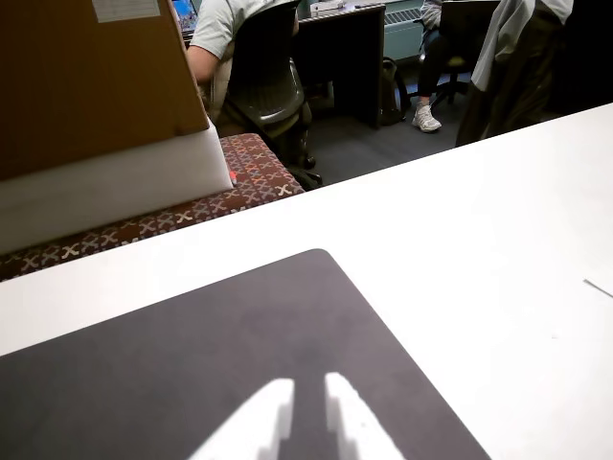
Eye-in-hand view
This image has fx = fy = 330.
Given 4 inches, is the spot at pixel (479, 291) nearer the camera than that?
no

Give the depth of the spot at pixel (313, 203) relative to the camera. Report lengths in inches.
10.7 inches

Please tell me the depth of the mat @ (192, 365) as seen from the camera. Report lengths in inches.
6.2 inches

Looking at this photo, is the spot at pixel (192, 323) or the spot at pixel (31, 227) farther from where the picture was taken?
the spot at pixel (31, 227)

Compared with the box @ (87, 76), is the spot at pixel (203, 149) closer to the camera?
no

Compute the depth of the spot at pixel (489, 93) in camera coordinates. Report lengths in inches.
33.1 inches

